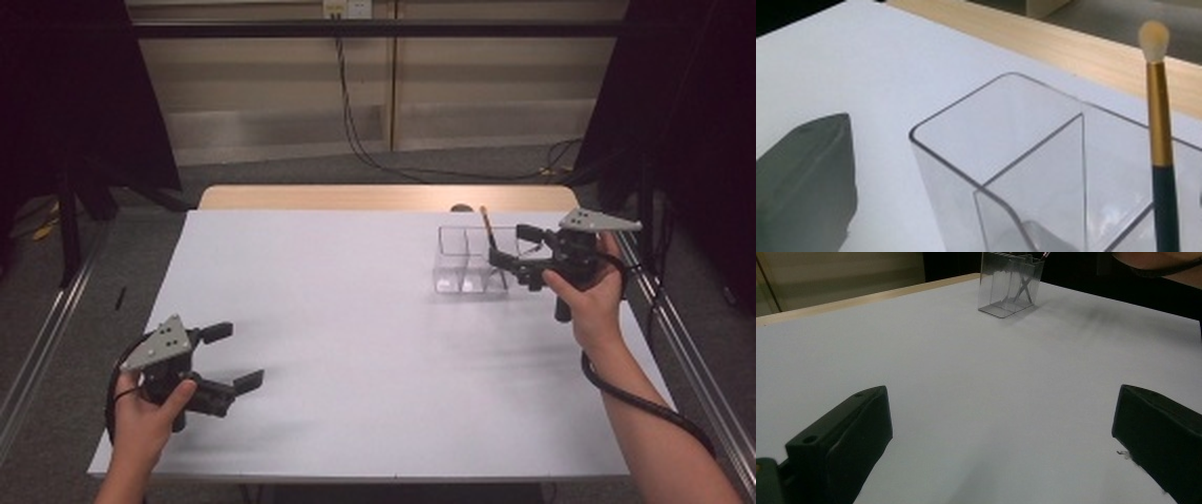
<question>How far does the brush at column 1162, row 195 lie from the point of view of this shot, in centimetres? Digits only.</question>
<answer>14.4</answer>
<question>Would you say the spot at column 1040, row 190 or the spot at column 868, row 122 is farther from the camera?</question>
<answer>spot at column 868, row 122</answer>
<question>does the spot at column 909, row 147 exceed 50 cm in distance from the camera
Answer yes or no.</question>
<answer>No</answer>
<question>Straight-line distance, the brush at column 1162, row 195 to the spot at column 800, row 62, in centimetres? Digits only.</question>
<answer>44.1</answer>
